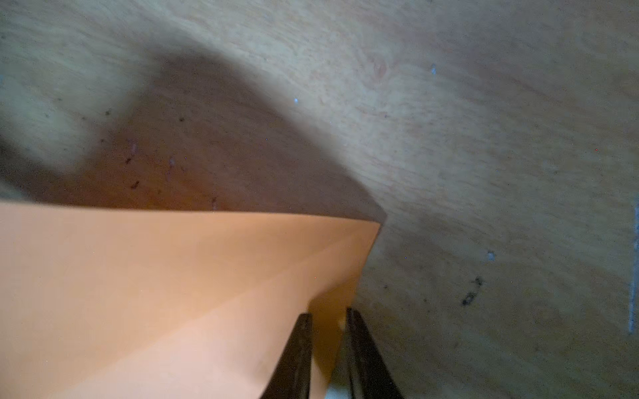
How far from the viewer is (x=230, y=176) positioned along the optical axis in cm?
10.5

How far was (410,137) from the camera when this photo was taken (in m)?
0.10

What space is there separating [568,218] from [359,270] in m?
0.09

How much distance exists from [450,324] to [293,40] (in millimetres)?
142

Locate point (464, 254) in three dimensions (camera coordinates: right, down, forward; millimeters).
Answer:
(61, 23, 97)

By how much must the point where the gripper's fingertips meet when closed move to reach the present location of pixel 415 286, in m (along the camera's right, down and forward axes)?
(0.039, -0.015, 0.001)

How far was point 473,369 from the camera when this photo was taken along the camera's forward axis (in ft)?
0.30

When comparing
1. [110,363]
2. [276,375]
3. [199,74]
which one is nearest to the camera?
[276,375]

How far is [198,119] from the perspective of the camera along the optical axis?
0.357ft

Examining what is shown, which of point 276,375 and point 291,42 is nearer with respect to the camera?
point 276,375

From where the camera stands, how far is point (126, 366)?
8.9cm

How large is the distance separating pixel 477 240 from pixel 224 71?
140 mm

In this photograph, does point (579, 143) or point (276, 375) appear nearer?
point (276, 375)

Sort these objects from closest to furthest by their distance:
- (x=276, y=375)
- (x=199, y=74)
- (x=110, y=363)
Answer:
(x=276, y=375) → (x=110, y=363) → (x=199, y=74)

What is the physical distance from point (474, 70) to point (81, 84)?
19.5cm

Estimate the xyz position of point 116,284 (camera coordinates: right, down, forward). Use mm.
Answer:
(-85, 33, 92)

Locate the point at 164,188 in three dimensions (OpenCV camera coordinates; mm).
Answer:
(-75, -4, 105)

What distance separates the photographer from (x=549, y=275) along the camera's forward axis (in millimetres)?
95

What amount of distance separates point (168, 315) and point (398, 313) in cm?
9.6

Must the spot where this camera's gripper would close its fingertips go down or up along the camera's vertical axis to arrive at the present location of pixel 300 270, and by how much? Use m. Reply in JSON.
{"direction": "up", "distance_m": 0.022}

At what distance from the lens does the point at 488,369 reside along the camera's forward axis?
92 millimetres

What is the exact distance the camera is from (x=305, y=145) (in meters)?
0.10

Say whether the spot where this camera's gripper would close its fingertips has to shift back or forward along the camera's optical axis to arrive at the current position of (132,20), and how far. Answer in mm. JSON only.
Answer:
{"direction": "forward", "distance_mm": 21}

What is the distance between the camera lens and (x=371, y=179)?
102 millimetres

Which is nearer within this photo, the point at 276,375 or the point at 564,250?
the point at 276,375

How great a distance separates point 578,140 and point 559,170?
16 mm

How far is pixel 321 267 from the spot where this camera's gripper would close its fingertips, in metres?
0.02
